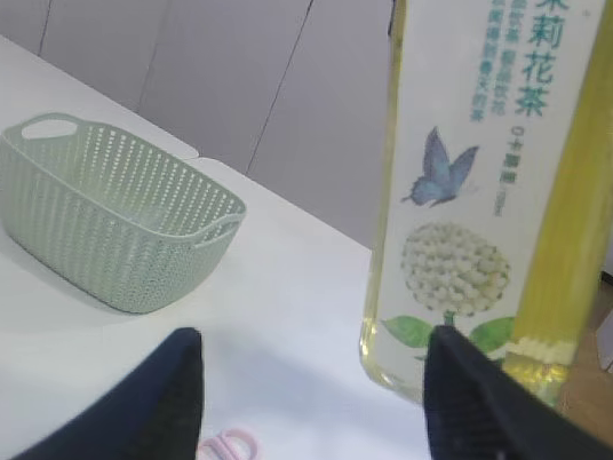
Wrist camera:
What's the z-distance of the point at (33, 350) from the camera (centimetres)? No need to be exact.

It's 41 centimetres away.

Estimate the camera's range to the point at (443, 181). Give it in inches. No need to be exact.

Roughly 9 inches.

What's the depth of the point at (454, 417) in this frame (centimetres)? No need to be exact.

That's 10 centimetres.

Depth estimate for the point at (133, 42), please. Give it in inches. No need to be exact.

Around 56 inches.

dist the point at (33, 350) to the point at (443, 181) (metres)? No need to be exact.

Somewhere around 0.33 metres.

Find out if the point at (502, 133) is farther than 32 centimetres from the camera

no

